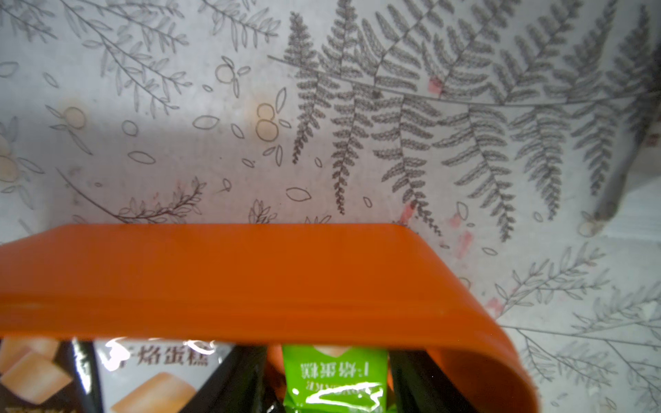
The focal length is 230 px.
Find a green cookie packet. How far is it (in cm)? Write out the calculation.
Position in the image: (336, 377)
Edge pixels: (286, 379), (386, 379)
Apparent span = 386 - 286 = 100 px
True span ≈ 4.2 cm
Distance = focal length × true span / apparent span = 230 × 4.2 / 100 = 9.7 cm
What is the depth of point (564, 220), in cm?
9.7
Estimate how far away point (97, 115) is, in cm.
9.3
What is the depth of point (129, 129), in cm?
9.4
